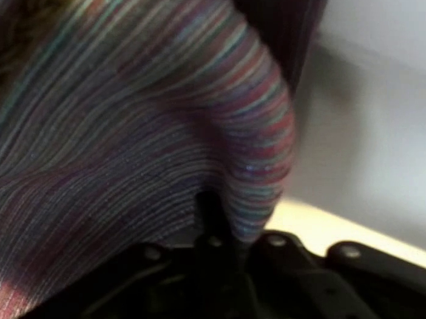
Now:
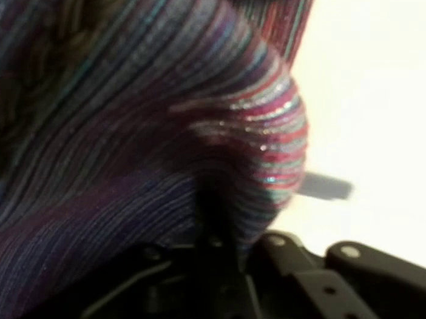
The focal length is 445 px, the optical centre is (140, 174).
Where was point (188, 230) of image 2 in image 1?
moved
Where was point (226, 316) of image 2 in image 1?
on the gripper
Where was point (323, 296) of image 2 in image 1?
on the gripper
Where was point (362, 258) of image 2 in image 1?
on the gripper
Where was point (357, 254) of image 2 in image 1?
on the gripper
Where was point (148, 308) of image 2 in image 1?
on the gripper
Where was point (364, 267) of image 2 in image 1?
on the gripper
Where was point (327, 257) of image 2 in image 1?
on the gripper
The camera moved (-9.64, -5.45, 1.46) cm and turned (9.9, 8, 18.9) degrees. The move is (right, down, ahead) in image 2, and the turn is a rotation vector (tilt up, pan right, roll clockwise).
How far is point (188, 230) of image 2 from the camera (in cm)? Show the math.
Same point in image 1: it moved, so can't triangulate
Depth by eye ≈ 13.8 cm
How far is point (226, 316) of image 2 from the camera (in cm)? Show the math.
Same point in image 1: it moves with the camera, so can't triangulate
Depth by eye ≈ 8.9 cm
